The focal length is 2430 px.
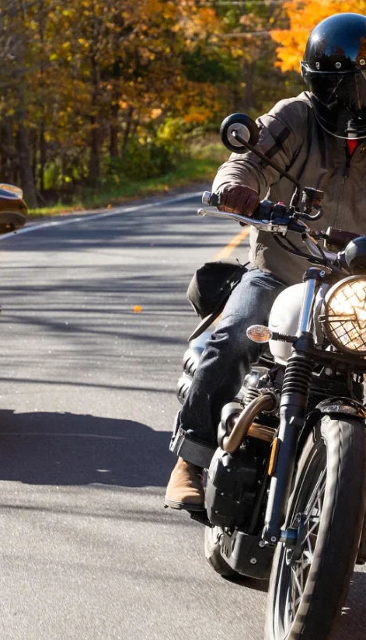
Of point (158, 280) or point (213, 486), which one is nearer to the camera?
point (213, 486)

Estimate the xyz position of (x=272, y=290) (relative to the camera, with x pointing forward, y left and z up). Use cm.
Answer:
(852, -31, 10)

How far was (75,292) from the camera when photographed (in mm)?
24171

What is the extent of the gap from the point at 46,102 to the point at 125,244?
136 ft

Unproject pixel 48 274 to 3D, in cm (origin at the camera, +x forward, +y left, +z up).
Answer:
(2728, 151, 51)

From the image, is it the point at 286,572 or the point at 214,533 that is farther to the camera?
the point at 214,533

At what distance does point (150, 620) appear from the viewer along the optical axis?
7.78 m

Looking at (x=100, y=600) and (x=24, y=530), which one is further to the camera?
(x=24, y=530)

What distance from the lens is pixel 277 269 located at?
8.73 m

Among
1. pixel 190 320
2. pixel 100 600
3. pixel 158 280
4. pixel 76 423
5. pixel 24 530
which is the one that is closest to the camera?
pixel 100 600

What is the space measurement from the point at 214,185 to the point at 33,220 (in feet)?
128

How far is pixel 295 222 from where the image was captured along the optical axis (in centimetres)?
735

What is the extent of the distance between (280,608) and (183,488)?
1.78 m

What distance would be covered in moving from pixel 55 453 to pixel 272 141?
3879 mm

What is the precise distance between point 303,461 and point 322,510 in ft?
1.75

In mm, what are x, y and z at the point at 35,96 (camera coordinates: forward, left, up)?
(70775, 4302, 6510)

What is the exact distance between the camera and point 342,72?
26.8 feet

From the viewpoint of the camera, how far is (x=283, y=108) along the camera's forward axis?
8.87 metres

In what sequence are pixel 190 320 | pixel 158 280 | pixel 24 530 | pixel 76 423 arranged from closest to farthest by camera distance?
pixel 24 530, pixel 76 423, pixel 190 320, pixel 158 280

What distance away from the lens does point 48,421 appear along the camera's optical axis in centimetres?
1364

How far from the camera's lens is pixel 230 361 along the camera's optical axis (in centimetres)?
839

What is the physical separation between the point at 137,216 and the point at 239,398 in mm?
39599

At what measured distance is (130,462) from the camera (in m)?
11.9
